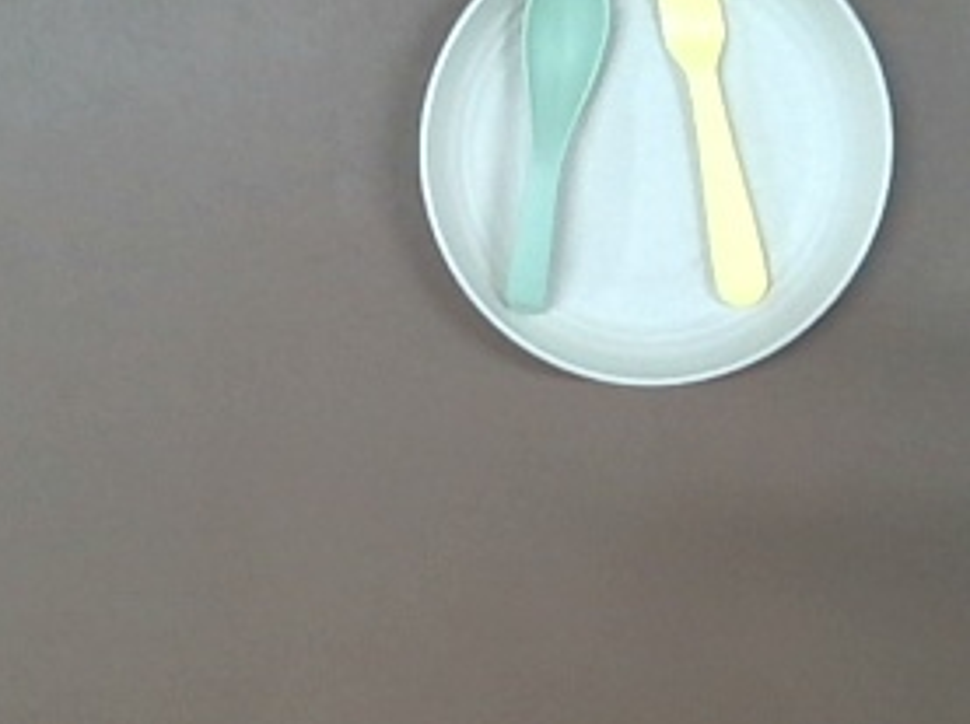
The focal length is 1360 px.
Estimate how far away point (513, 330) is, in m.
0.593
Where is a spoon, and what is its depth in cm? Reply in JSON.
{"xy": [565, 15], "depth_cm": 57.4}
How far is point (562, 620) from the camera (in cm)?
63.8
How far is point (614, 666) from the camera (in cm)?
64.1
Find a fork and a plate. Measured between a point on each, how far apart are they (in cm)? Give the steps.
Fork: pixel (691, 8), depth ≈ 57.8 cm
Plate: pixel (635, 316), depth ≈ 60.9 cm
Gap across the image ≈ 13.1 cm
Depth gap = 60.9 - 57.8 = 3.1 cm
Straight-line distance = sqrt(gap across the image^2 + depth gap^2) = sqrt(13.1^2 + 3.1^2) = 13.5 cm
